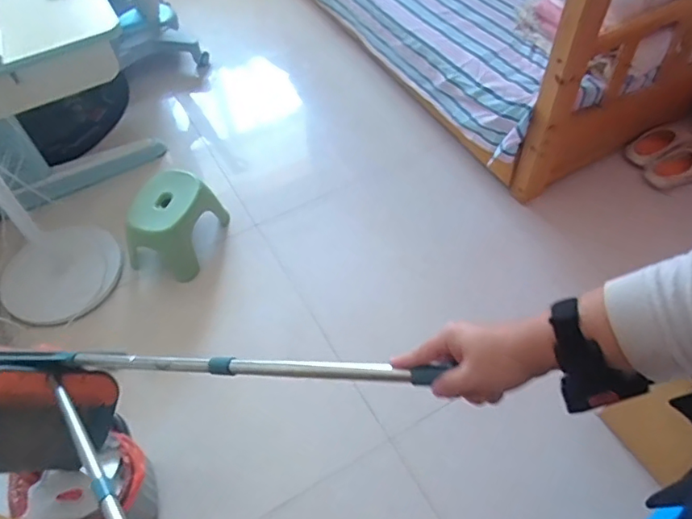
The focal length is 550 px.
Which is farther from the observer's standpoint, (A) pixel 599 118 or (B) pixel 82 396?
(A) pixel 599 118

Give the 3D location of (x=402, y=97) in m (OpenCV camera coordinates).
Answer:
(0.223, -0.643, 2.169)

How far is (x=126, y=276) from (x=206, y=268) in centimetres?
25.2

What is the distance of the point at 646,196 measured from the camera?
1757 mm

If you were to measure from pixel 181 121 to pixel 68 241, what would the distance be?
1067 millimetres

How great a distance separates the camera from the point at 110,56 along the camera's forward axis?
1.65m

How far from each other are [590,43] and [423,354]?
1.22 meters

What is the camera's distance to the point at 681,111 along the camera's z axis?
70.96 inches

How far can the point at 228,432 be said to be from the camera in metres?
1.33

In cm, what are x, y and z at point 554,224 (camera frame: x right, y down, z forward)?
(68.0, -11.4, 178.0)

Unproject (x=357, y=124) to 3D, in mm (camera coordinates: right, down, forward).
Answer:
(57, -654, 2640)

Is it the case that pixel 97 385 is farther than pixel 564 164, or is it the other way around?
pixel 564 164

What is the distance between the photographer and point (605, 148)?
5.719 feet

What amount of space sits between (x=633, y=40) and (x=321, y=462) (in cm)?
138.0

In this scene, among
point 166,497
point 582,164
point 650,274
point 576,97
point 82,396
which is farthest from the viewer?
point 582,164

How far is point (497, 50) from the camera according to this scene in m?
1.77

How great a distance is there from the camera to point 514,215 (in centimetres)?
181.6

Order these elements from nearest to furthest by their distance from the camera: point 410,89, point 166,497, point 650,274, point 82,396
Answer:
point 650,274
point 82,396
point 166,497
point 410,89

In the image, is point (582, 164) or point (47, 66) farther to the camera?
point (582, 164)

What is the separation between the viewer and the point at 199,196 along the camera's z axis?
1719 millimetres

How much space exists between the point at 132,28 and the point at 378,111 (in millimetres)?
1062

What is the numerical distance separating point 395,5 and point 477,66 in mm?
485

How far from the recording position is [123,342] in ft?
5.19
